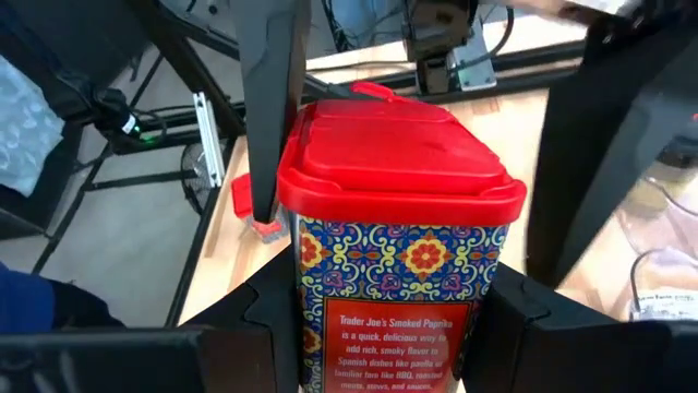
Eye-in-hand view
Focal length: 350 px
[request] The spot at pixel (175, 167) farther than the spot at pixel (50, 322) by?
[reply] Something like 1300 mm.
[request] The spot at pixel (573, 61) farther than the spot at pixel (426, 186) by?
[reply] Something like 459 mm.
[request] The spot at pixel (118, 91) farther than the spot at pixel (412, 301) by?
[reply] Something like 588 mm.
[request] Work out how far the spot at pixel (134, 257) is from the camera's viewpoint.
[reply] I'd say 1652 mm.
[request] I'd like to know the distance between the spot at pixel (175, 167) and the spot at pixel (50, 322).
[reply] It comes to 1413 mm.
